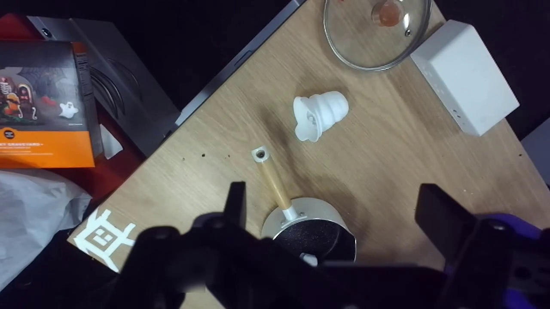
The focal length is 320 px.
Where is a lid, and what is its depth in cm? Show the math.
Pixel: (365, 37)
Opposite edges: (325, 35), (423, 35)
Apparent size = 423 − 325 = 98 px
Physical size ≈ 16.2 cm
Depth = focal length × physical size ÷ apparent size = 320 × 16.2 ÷ 98 = 52.9 cm
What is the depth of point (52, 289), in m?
1.443
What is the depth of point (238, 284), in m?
0.099
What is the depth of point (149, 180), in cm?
56.0
